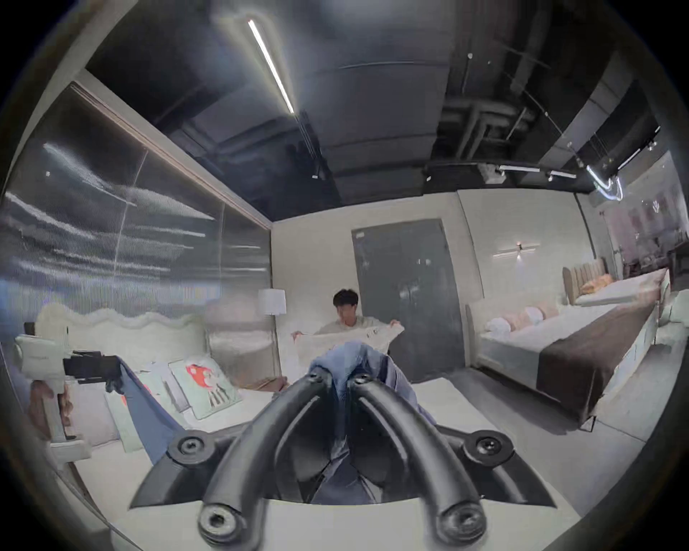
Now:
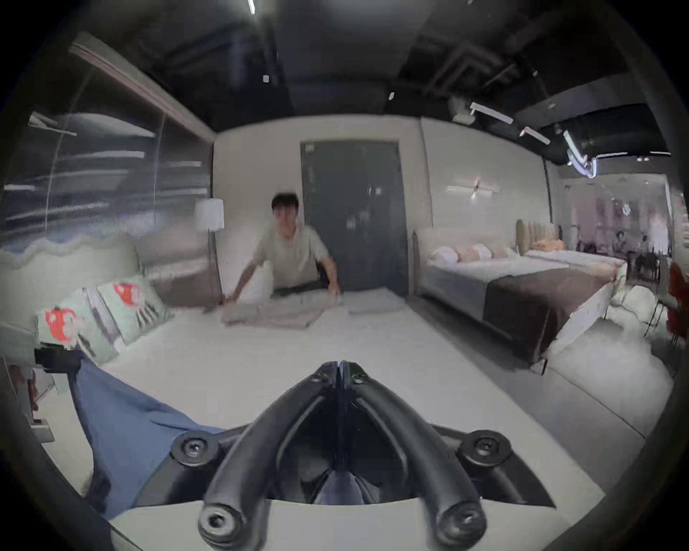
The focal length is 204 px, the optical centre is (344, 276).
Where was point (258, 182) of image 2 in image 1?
[315, 269]
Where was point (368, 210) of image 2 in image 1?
[420, 286]
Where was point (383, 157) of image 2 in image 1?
[429, 235]
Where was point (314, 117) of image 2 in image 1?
[360, 203]
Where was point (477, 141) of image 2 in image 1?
[512, 199]
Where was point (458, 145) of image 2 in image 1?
[495, 208]
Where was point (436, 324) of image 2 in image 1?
[492, 398]
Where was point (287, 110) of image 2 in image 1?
[335, 198]
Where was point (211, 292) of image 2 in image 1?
[271, 370]
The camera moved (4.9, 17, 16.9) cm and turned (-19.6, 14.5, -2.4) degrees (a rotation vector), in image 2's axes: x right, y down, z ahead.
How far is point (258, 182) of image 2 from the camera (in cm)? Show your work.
In image 1: (315, 269)
Lens distortion: too large to triangulate
Estimated depth ≈ 252.6 cm
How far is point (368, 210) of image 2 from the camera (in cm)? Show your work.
In image 1: (420, 286)
Lens distortion: small
With the camera's turn undone = (420, 286) rotated by (19.6, -14.5, 2.4) degrees = (368, 218)
Shift in y = 218 - 210 = 8 px, too small to triangulate
Estimated depth ≈ 275.6 cm
